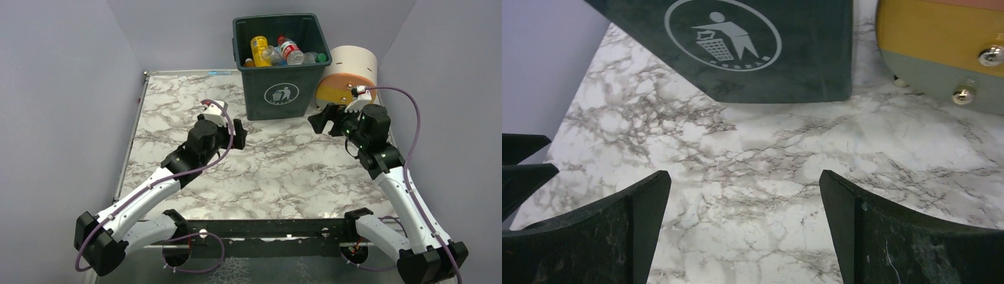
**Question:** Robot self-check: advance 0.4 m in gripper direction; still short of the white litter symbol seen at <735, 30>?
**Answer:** No

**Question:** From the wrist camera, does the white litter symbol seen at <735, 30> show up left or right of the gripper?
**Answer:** Left

